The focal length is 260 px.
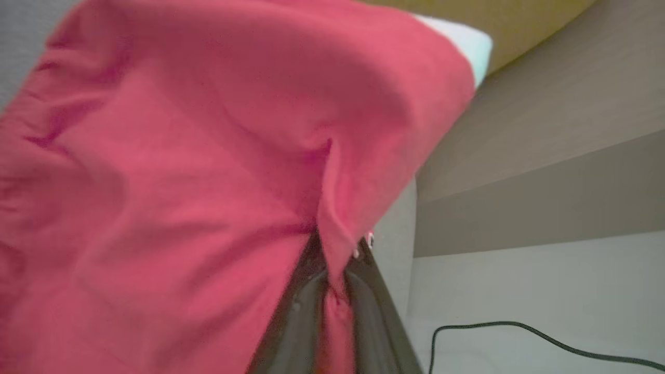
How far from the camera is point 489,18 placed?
0.898 feet

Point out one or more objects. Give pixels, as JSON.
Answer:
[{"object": "red garment", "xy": [182, 156]}]

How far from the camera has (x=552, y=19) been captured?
26.5 cm

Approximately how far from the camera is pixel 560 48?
0.964 feet

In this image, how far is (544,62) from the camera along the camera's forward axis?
31.1 cm
